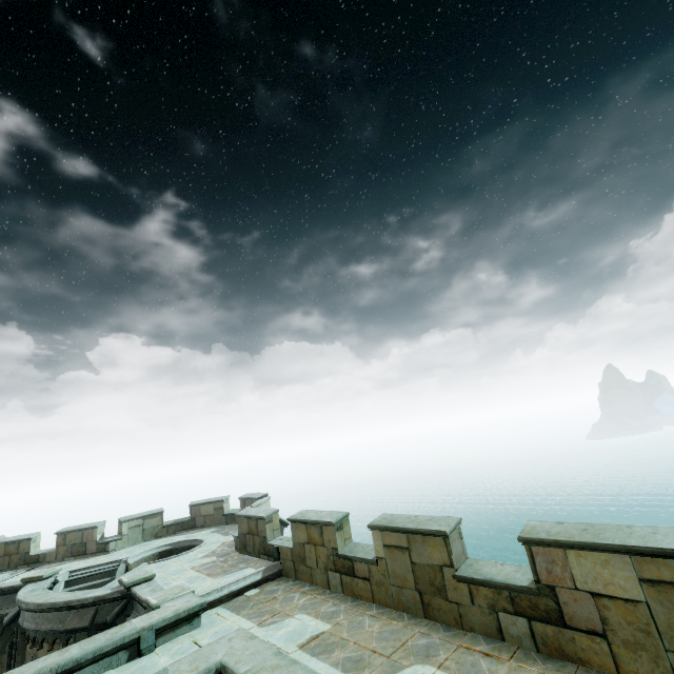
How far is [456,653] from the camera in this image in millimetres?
6078

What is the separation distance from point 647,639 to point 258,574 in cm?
979

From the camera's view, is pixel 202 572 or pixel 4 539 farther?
pixel 4 539

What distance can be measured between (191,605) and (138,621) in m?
1.19

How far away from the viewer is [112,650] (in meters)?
7.52

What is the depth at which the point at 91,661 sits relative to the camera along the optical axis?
286 inches

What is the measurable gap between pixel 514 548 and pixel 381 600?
3374 inches

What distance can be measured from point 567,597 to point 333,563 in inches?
236

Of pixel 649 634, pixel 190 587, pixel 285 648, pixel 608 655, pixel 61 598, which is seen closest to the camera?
pixel 649 634

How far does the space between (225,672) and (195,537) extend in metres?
14.3

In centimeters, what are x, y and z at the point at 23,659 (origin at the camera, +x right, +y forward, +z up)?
(-1119, 1203, -1152)

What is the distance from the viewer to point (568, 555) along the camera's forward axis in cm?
552

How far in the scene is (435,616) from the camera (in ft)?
23.4

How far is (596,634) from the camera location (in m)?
5.18

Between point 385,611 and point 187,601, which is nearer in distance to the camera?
point 385,611

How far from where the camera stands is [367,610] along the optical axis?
810cm

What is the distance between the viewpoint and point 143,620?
8.27 metres

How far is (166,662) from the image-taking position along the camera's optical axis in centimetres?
736

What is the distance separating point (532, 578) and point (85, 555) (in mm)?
21519

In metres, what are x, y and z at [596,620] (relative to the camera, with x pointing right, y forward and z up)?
(4.00, 5.19, -4.37)

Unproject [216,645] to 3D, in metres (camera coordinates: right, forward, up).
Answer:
(-2.34, 6.55, -5.99)

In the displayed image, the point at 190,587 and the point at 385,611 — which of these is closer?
the point at 385,611

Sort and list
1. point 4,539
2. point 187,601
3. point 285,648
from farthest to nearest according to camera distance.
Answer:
1. point 4,539
2. point 187,601
3. point 285,648
